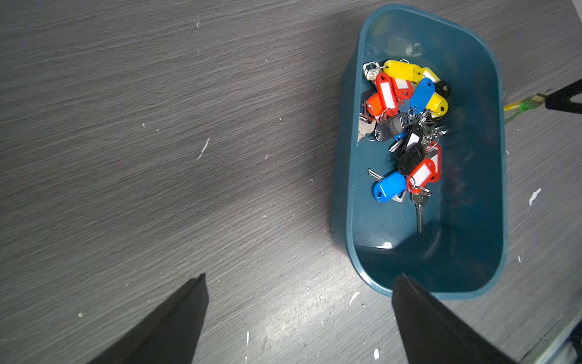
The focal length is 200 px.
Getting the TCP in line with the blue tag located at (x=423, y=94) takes fifteen centimetres to the right and six centimetres up.
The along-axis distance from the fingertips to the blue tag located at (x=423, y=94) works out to nineteen centimetres.
